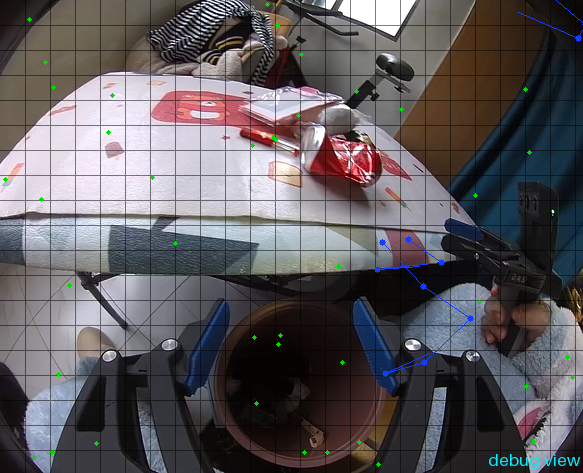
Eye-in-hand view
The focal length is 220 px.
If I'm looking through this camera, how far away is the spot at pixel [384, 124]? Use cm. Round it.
112

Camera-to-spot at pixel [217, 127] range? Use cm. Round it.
27

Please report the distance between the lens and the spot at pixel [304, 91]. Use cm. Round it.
34

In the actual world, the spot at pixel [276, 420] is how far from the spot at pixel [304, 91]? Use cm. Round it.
63

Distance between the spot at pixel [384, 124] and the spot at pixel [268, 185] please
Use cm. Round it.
126

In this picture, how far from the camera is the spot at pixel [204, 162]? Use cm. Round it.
21

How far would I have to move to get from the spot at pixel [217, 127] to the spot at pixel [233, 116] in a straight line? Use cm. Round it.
6

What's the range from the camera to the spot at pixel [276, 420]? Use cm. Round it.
34

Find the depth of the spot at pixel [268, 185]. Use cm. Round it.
22

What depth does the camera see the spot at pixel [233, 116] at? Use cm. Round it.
30

